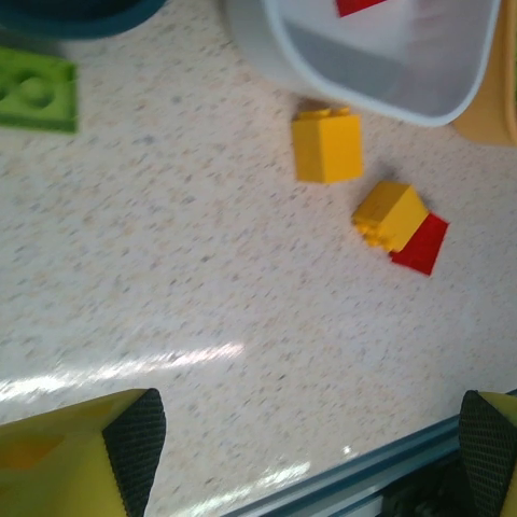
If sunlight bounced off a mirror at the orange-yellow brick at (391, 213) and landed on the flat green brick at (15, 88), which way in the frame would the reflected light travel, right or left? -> left
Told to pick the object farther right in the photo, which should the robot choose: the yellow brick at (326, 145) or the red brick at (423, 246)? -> the red brick
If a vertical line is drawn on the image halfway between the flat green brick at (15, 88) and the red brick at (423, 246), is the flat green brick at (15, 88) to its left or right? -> left
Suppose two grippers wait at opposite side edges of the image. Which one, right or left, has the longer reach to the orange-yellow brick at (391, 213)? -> left
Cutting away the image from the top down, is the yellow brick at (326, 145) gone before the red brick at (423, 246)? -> yes
